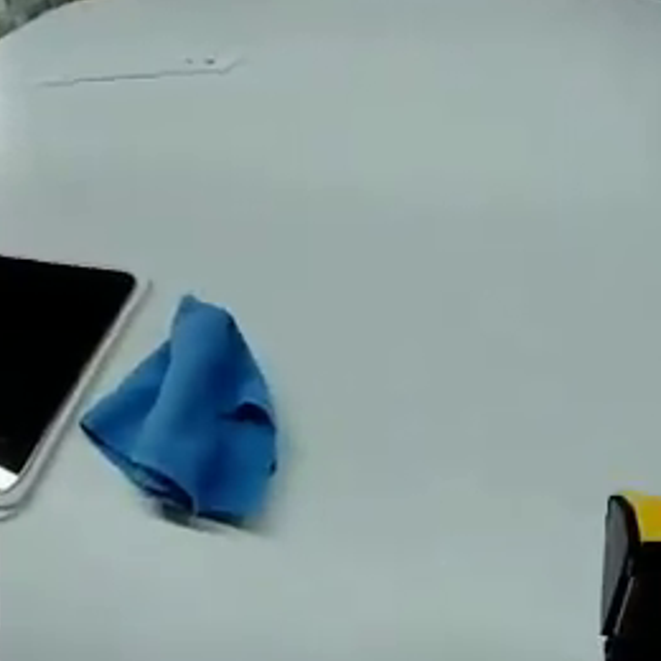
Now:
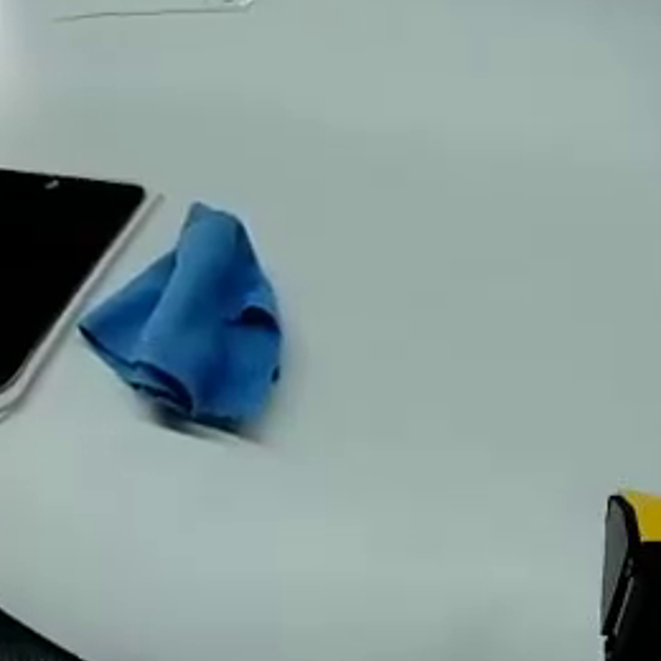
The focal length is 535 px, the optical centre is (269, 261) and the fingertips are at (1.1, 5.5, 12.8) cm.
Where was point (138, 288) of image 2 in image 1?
[135, 385]
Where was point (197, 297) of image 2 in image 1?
[192, 395]
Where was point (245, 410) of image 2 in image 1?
[244, 504]
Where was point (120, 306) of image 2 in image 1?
[119, 404]
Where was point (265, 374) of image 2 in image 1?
[262, 468]
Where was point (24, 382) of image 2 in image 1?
[31, 478]
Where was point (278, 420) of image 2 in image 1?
[277, 512]
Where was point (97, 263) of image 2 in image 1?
[95, 353]
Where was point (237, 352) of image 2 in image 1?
[234, 445]
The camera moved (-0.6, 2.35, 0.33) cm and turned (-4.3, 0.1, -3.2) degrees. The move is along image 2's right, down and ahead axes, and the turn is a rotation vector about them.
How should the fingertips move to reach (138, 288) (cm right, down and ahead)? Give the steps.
In image 1: (135, 385)
Lens distortion: too large to triangulate
Depth by eye ≈ 24.9 cm
Right of the camera = (x - centre x) × depth / focal length = (138 - 269) × 24.9 / 535 = -6.1 cm
Down from the camera = (y - centre y) × depth / focal length = (288 - 261) × 24.9 / 535 = 1.3 cm
From the fingertips = (right, down, depth) - fingertips = (-6.1, 1.3, 24.9) - (1.1, 5.5, 12.8) = (-7.2, -4.2, 12.1) cm
Between the fingers? no
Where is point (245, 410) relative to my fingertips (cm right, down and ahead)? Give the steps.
In image 1: (244, 504)
Lens distortion: too large to triangulate
Depth by eye ≈ 20.1 cm
Right of the camera ≈ -0.9 cm
Down from the camera ≈ 5.8 cm
From the fingertips = (right, down, depth) - fingertips = (-0.9, 5.8, 20.1) - (1.1, 5.5, 12.8) = (-2.0, 0.3, 7.3) cm
Between the fingers? no
